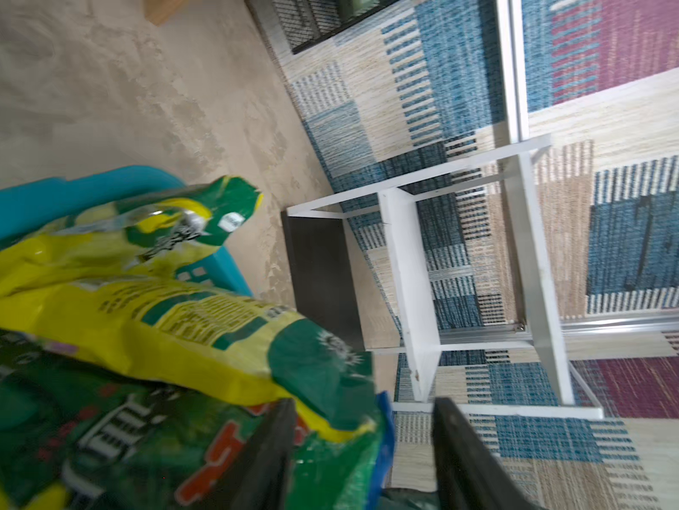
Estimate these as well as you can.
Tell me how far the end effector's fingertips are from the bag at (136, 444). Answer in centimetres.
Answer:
The fingertips are 8 centimetres from the bag at (136, 444).
